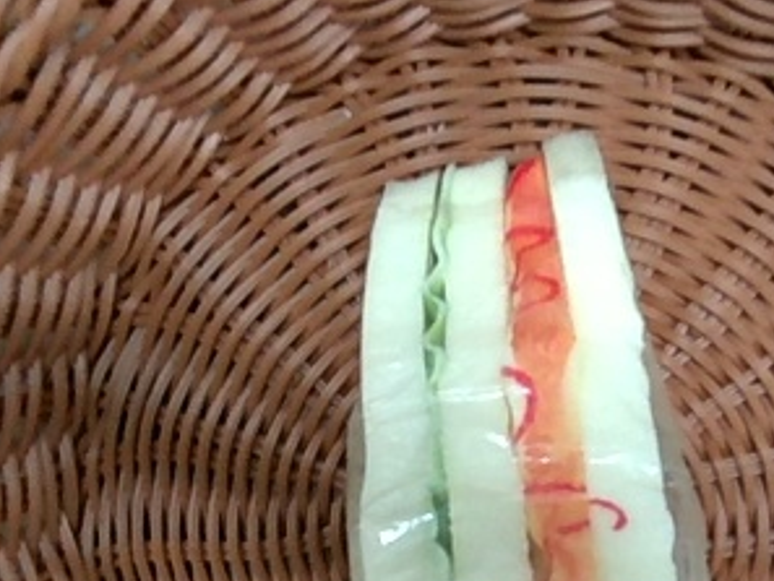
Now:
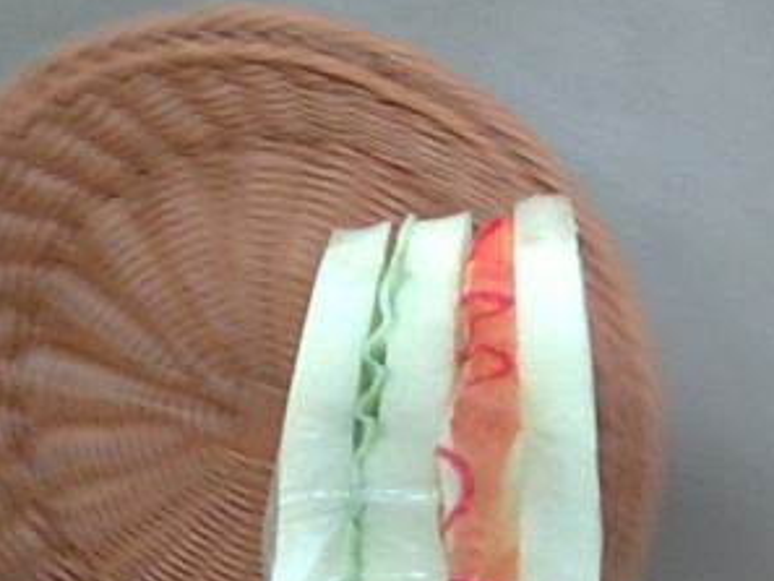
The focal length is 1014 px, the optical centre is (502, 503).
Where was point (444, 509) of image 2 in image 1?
moved
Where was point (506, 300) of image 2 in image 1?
moved
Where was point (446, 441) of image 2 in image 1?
moved
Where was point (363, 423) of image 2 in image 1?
moved
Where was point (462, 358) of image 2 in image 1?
moved
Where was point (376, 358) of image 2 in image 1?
moved
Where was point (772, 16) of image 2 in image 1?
out of view
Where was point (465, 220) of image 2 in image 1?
moved
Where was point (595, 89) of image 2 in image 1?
out of view
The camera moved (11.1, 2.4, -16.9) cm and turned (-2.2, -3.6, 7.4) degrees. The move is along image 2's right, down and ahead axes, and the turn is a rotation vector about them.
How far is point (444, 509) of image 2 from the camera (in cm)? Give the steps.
Match in image 1: it moved, so can't triangulate
Estimated depth ≈ 14.5 cm
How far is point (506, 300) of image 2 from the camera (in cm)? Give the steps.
Match in image 1: it moved, so can't triangulate
Estimated depth ≈ 16.4 cm
